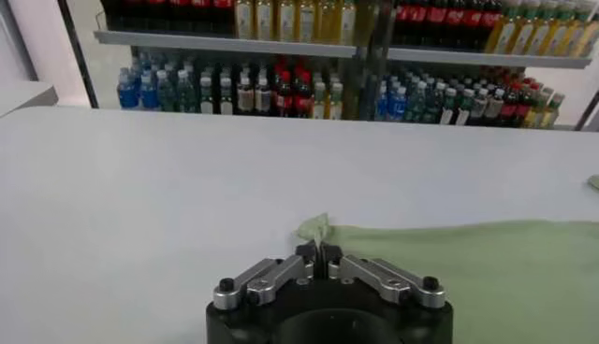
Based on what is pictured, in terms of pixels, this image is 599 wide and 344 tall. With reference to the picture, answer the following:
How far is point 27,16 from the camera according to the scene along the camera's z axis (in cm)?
145.6

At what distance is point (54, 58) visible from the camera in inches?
62.29

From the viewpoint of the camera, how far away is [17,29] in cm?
147.0

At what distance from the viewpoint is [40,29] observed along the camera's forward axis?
1496mm

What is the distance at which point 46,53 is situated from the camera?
1564mm

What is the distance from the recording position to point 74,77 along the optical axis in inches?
64.57
